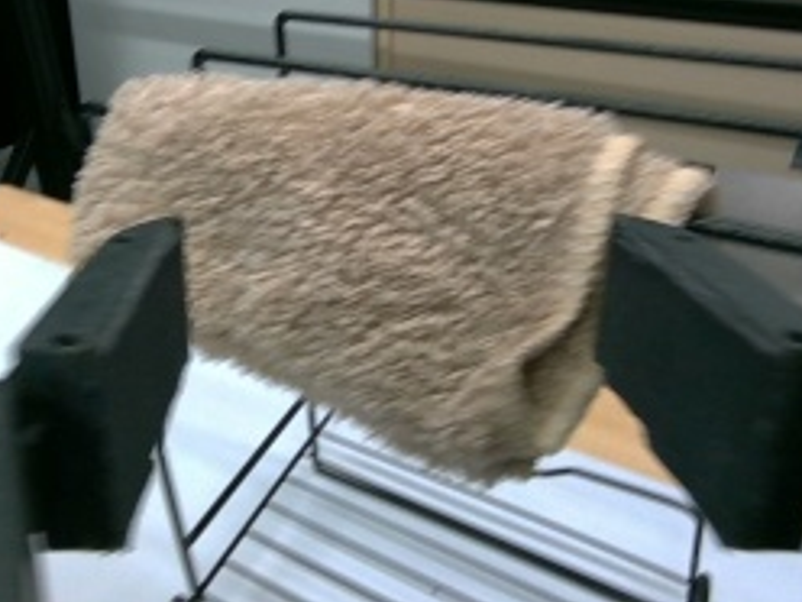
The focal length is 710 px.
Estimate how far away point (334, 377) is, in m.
0.143
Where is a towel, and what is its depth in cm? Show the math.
Position in the image: (396, 208)
Edge pixels: (288, 387), (437, 93)
Apparent span = sqrt((437 - 288)**2 + (387 - 93)**2) = 330 px
Physical span ~ 6.9 cm
Depth = focal length * physical span / apparent span = 710 * 6.9 / 330 = 14.8 cm
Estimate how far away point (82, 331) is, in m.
0.070
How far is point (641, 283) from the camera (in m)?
0.086
